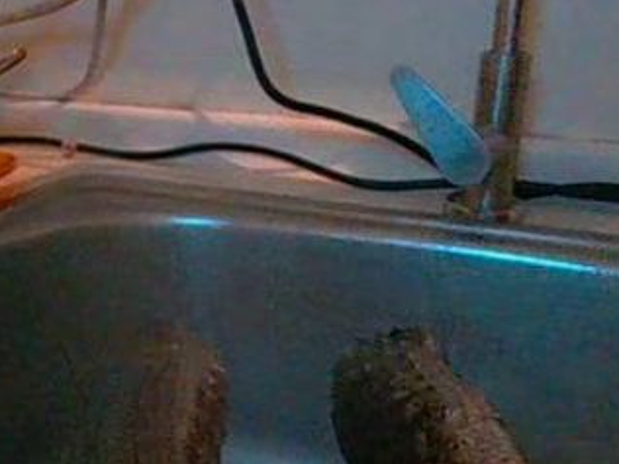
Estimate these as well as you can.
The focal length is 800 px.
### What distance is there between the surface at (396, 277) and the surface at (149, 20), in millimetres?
around 259 mm

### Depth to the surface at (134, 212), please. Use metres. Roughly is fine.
around 0.46 m

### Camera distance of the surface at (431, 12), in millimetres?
around 485 mm

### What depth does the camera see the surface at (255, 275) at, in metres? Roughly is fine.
around 0.45 m

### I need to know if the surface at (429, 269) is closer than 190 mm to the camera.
no

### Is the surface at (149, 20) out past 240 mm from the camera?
yes

